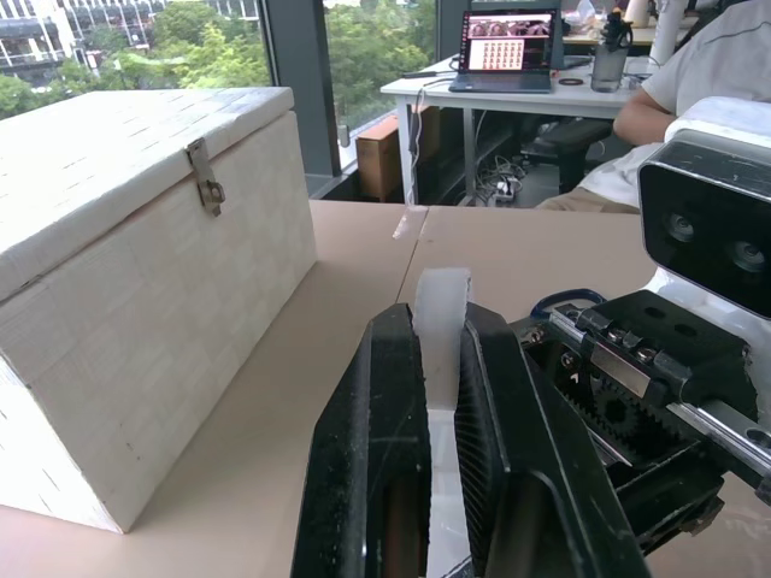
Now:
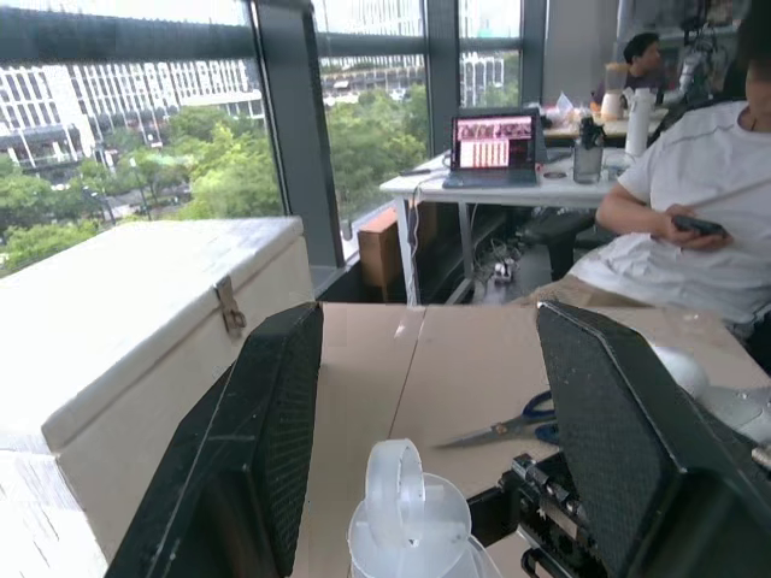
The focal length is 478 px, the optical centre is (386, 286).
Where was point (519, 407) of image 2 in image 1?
[527, 308]
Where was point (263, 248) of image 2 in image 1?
[246, 114]
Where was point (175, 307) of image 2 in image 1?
[137, 167]
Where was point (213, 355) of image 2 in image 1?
[187, 231]
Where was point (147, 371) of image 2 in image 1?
[103, 236]
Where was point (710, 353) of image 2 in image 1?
hidden
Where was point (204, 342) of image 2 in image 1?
[174, 213]
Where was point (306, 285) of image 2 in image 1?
[297, 169]
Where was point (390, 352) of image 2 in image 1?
[389, 250]
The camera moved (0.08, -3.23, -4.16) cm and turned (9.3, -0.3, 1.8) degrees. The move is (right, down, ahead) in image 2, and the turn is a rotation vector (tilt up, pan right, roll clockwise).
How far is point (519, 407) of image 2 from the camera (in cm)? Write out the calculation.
Same point in image 1: (527, 308)
Lens distortion: small
Without the rotation = (527, 308) rotated by (-9.3, 0.3, -1.8) degrees = (534, 382)
Shift in y = 382 - 407 = -25 px
Pixels from centre = 382 - 286 = 96 px
Depth = (focal length * move down - pixels from centre * move ahead) / shift = (478 * (-3.23) - 96 * (-4.16)) / (-25) = (-1543.94 - (-399.36)) / (-25) = -1144.58 / (-25) = 45.8 cm
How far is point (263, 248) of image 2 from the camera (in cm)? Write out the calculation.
Same point in image 1: (246, 114)
Lens distortion: small
Without the rotation = (246, 114) rotated by (-9.3, 0.3, -1.8) degrees = (251, 202)
Shift in y = 202 - 248 = -46 px
Pixels from centre = 202 - 286 = -84 px
Depth = (focal length * move down - pixels from centre * move ahead) / shift = (478 * (-3.23) - (-84) * (-4.16)) / (-46) = (-1543.94 - 349.44) / (-46) = -1893.38 / (-46) = 41.2 cm
